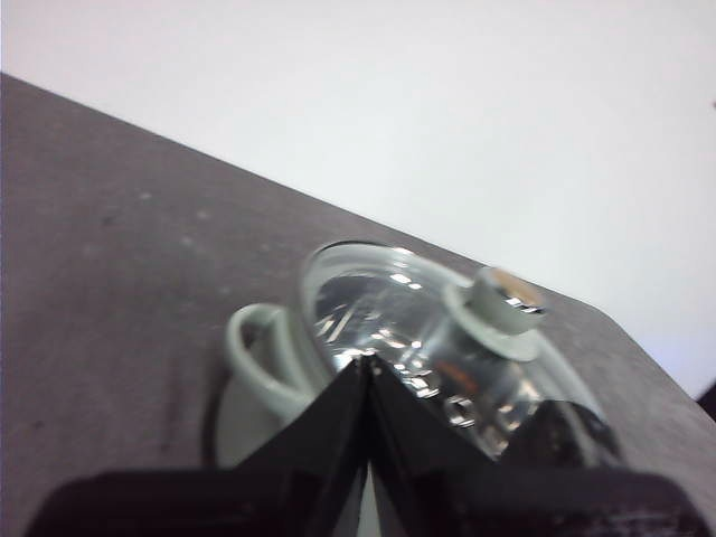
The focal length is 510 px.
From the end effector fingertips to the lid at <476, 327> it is 175 mm.
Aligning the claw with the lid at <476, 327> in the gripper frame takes 64 mm right and 64 mm down.
